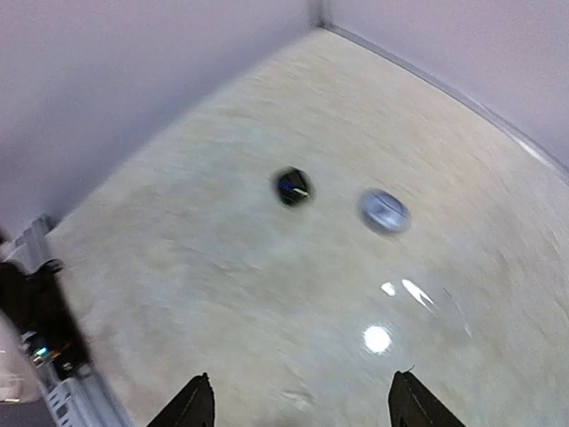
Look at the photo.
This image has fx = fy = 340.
Operator: What distance is the spot at pixel 370,6 from the camera at?
[A] 172.5 cm
[B] 55.8 cm
[C] 98.2 cm
Robot: [B] 55.8 cm
Operator: The spot at pixel 201,85 closer than the spot at pixel 232,400?
[A] Yes
[B] No
Robot: [B] No
Operator: does the spot at pixel 491,260 sit closer to the lens than the spot at pixel 487,107 does
[A] No
[B] Yes
Robot: [B] Yes
